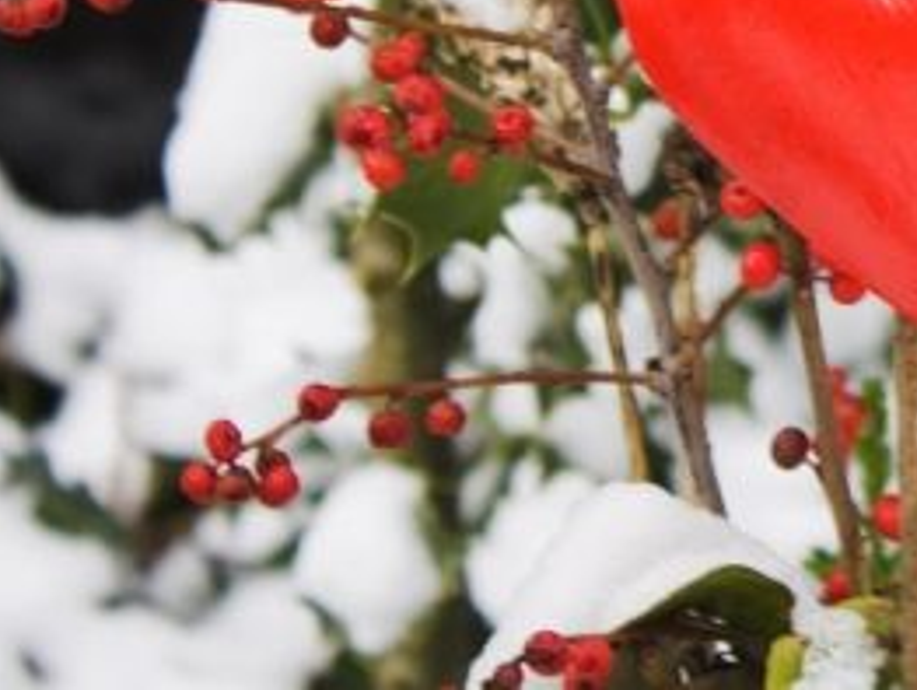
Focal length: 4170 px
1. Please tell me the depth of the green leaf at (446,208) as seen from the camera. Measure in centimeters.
76.8
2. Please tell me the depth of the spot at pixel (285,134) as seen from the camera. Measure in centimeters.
86.7
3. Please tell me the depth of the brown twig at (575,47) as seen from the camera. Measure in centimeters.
67.1
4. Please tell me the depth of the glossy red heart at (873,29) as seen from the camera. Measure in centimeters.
62.3
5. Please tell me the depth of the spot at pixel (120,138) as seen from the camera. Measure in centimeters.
106.5
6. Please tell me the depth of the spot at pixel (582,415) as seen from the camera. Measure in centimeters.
88.3
